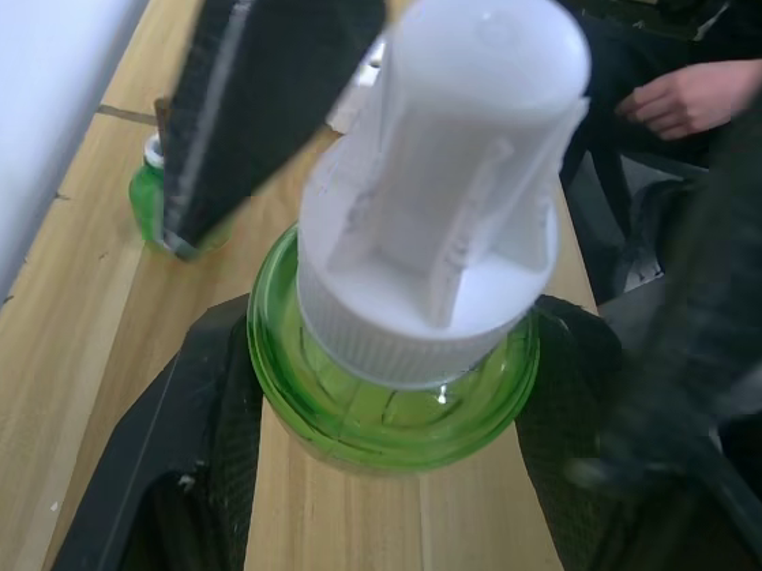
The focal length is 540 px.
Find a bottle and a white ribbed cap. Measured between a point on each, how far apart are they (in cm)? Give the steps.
Bottle: pixel (145, 187), depth ≈ 26.3 cm
White ribbed cap: pixel (427, 221), depth ≈ 5.2 cm
Gap across the image ≈ 10.7 cm
Depth gap = 26.3 − 5.2 = 21.1 cm
Distance = √(gap across the image² + depth gap²) = √(10.7² + 21.1²) = 23.7 cm
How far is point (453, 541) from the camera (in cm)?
20.8
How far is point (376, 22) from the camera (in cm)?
8.1
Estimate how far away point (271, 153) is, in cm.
7.4
